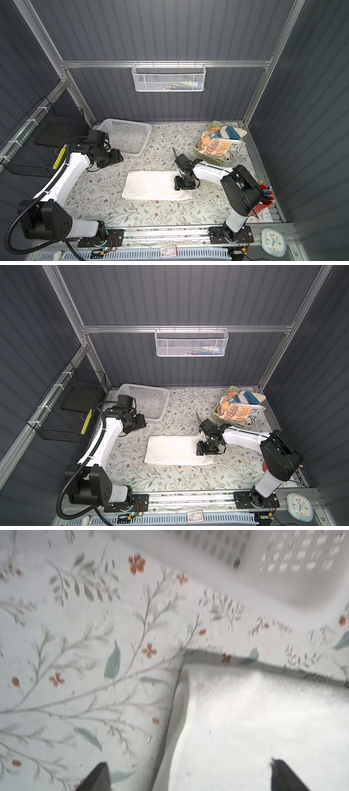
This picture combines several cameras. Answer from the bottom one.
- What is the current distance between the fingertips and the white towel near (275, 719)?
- 0.216 m.
